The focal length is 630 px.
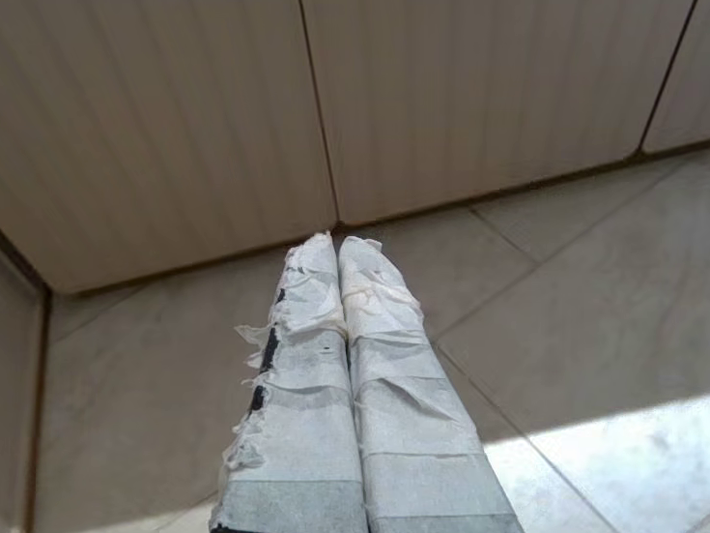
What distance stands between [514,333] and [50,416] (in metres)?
0.626

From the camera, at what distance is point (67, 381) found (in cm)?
83.4

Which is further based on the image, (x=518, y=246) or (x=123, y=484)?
(x=518, y=246)

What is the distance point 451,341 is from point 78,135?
514 millimetres

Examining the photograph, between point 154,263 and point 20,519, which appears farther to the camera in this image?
point 154,263

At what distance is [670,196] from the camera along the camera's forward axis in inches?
36.62

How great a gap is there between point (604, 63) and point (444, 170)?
0.217 metres

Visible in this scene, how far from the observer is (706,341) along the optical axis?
79.8 centimetres

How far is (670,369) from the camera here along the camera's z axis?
0.781m

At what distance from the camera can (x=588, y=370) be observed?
0.788 m

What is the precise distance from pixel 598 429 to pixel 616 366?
8.8 centimetres

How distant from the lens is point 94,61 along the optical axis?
594 millimetres

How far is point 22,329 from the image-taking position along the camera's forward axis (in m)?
0.822

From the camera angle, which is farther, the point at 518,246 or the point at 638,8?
the point at 518,246

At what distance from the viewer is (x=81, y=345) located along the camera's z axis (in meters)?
0.868

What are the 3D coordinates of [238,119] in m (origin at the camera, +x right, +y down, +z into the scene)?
(-0.132, -0.163, 0.697)

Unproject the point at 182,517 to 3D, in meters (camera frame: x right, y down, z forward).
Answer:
(-0.205, 0.296, 0.712)

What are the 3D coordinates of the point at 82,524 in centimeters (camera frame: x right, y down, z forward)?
(-33.0, 31.2, 71.2)

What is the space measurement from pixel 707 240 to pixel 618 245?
110 mm

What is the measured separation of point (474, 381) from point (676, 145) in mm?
439

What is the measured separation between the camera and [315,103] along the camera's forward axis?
2.320 ft
